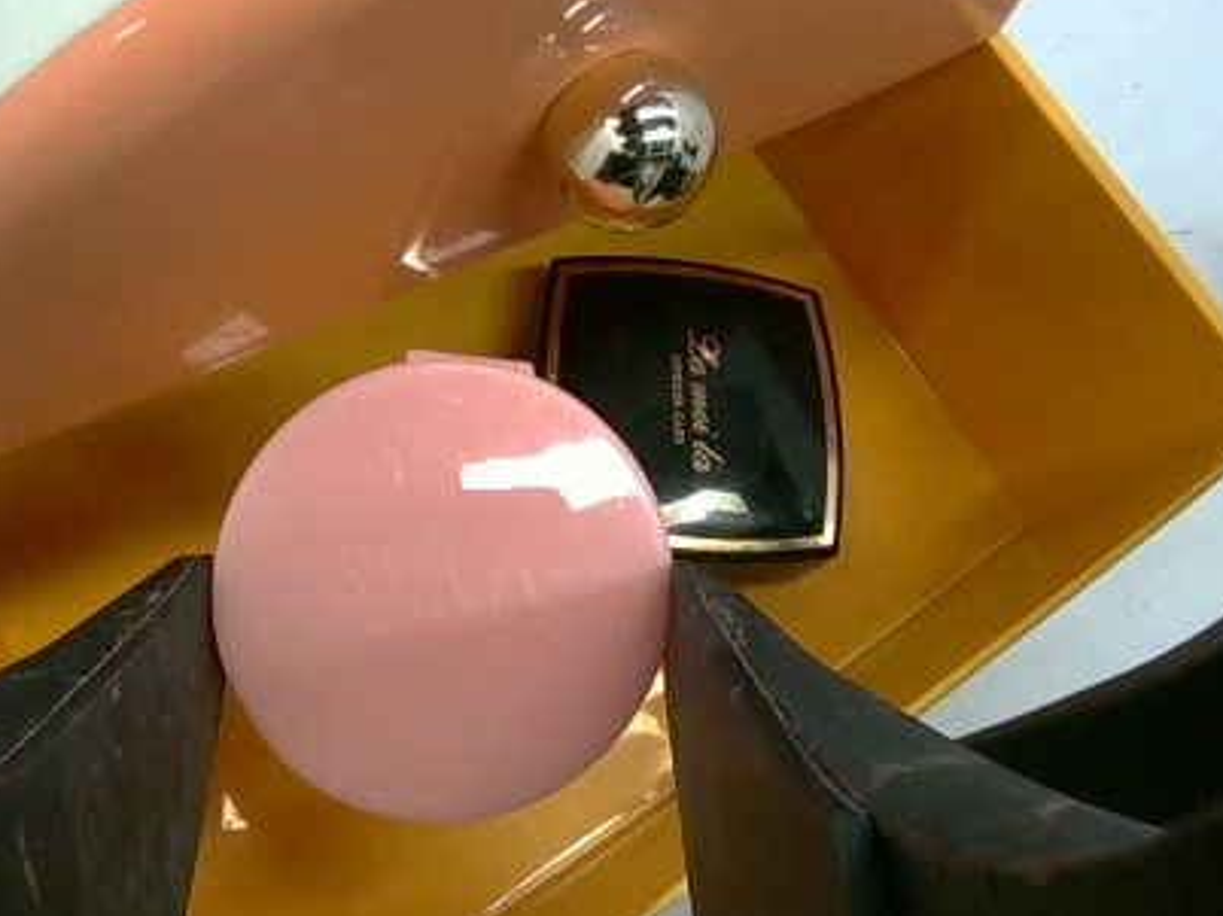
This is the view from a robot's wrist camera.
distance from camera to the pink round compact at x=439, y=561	138 millimetres
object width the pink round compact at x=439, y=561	54 millimetres
